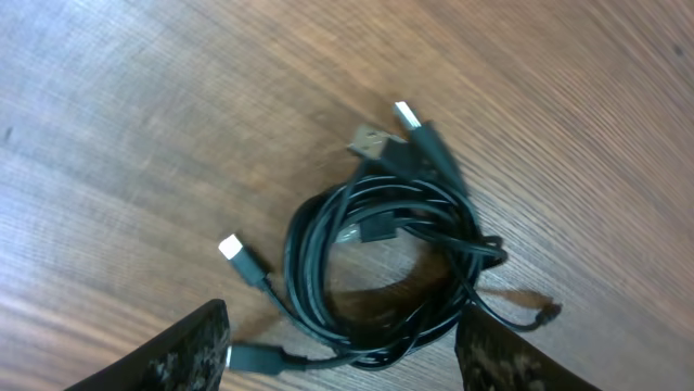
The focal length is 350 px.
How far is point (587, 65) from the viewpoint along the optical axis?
175 mm

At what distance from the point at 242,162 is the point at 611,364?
0.859 ft

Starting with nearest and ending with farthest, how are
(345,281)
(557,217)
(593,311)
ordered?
(345,281) < (557,217) < (593,311)

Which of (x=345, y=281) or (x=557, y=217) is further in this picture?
(x=557, y=217)

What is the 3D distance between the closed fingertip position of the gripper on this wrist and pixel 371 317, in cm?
8.5

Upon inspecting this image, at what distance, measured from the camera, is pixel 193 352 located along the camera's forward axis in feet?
0.24

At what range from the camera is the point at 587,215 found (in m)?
0.20

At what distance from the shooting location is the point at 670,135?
0.20 metres

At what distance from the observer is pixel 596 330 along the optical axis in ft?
0.71

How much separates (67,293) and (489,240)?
0.623 feet

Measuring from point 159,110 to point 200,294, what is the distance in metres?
0.08

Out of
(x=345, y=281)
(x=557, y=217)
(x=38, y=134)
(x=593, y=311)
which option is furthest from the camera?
(x=593, y=311)

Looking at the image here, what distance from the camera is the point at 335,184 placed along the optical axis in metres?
0.16

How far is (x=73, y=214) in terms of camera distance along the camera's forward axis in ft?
0.44

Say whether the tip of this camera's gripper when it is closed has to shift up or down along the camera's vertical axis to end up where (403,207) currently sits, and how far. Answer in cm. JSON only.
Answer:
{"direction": "up", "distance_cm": 2.9}

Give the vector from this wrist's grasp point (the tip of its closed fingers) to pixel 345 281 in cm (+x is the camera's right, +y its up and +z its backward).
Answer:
(0.0, -0.7, -7.2)

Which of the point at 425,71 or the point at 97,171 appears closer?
the point at 97,171

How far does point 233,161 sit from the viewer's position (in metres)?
0.14

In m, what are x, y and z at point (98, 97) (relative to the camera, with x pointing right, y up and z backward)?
(-0.091, 0.036, -0.127)

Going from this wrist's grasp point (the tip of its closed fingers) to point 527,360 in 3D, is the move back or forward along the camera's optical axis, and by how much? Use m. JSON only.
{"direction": "back", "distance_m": 0.031}

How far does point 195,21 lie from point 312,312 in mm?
124

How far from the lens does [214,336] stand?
0.09 m

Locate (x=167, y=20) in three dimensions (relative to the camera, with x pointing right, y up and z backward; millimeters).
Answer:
(-66, 65, -128)

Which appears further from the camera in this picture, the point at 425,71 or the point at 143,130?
the point at 425,71

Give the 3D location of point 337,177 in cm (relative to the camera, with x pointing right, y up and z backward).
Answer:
(-0.4, 0.8, -15.6)

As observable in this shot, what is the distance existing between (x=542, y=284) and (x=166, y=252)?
19.5cm

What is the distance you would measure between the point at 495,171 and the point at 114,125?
16.7 cm
